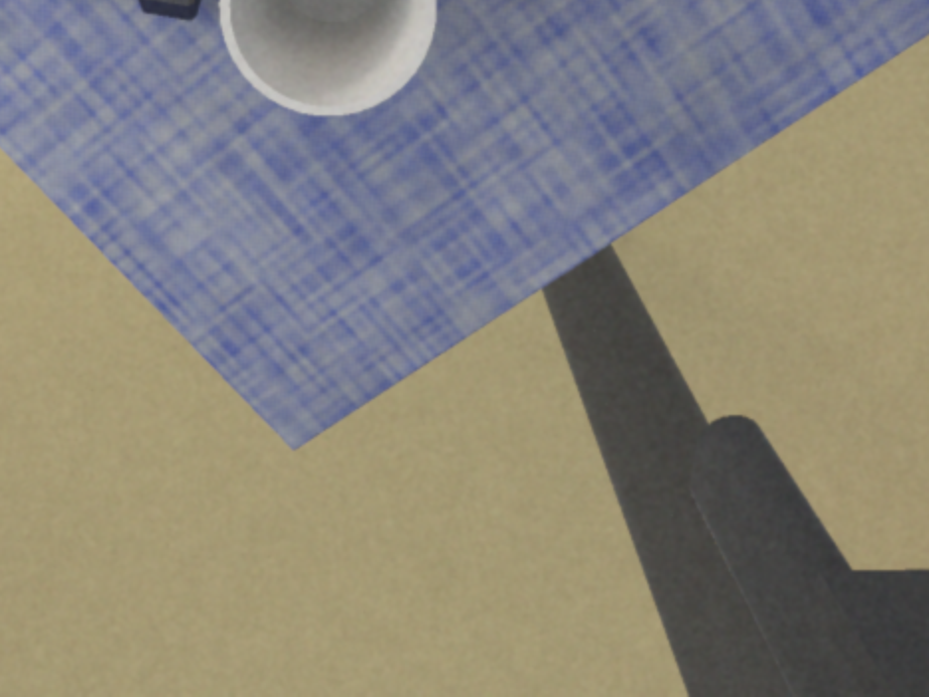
What is the remaining forward travel for the fingers to reach the cup at (328,6)? In inches, please. Leave out the unit.

11

The gripper tips — how far from the surface at (268,294)? In inches, please. Leave out the unit.

12

Give the straight-line distance between the surface at (429,334) and the tool tip. In inches, please. Leave out the unit.

13

